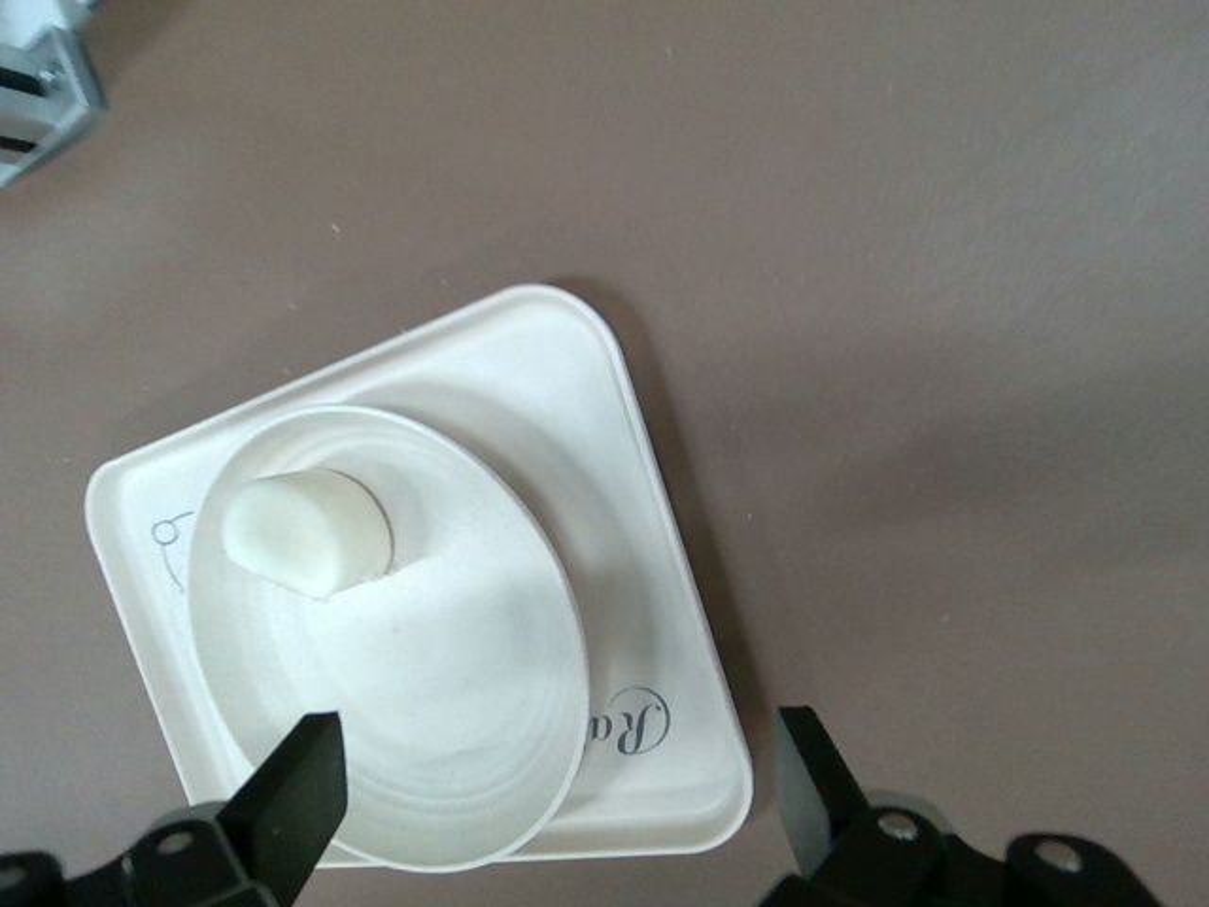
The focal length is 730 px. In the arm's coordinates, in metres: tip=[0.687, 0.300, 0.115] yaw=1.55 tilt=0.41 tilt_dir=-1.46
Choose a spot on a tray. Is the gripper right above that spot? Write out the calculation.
Tray: pixel (643, 548)
Spot straight below the gripper: (701, 569)
Error right in the image ≈ -0.021 m
Error up in the image ≈ 0.007 m
Image right, in the arm's axes = (cos(yaw), sin(yaw)) = (cos(1.55), sin(1.55)) = (0.021, 1.000)
Image up, in the arm's axes = (-sin(yaw), cos(yaw)) = (-1.000, 0.021)
Move = error right × image right + error up × image up = -0.021 × (0.021, 1.000) + 0.007 × (-1.000, 0.021) = (-0.007, -0.021) m
New position = tip + move = (0.687, 0.300) + (-0.007, -0.021) = (0.680, 0.279) m
Distance to move = √((-0.007)² + (-0.021)²) = 0.022 m
Lined up (within 0.02 m)? 0.022 ≥ 0.02, so no
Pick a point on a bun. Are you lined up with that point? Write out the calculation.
Bun: pixel (306, 528)
Spot straight below the gripper: (701, 569)
Error right in the image ≈ -0.152 m
Error up in the image ≈ 0.011 m
Image right, in the arm's axes = (cos(yaw), sin(yaw)) = (cos(1.55), sin(1.55)) = (0.021, 1.000)
Image up, in the arm's axes = (-sin(yaw), cos(yaw)) = (-1.000, 0.021)
Move = error right × image right + error up × image up = -0.152 × (0.021, 1.000) + 0.011 × (-1.000, 0.021) = (-0.014, -0.152) m
New position = tip + move = (0.687, 0.300) + (-0.014, -0.152) = (0.673, 0.148) m
Distance to move = √((-0.014)² + (-0.152)²) = 0.153 m
Lined up (within 0.02 m)? 0.153 ≥ 0.02, so no
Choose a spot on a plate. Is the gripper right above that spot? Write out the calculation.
Plate: pixel (414, 660)
Spot straight below the gripper: (701, 569)
Error right in the image ≈ -0.128 m
Error up in the image ≈ -0.055 m
Image right, in the arm's axes = (cos(yaw), sin(yaw)) = (cos(1.55), sin(1.55)) = (0.021, 1.000)
Image up, in the arm's axes = (-sin(yaw), cos(yaw)) = (-1.000, 0.021)
Move = error right × image right + error up × image up = -0.128 × (0.021, 1.000) + (-0.055) × (-1.000, 0.021) = (0.052, -0.129) m
New position = tip + move = (0.687, 0.300) + (0.052, -0.129) = (0.739, 0.171) m
Distance to move = √(0.052² + (-0.129)²) = 0.139 m
Lined up (within 0.02 m)? 0.139 ≥ 0.02, so no
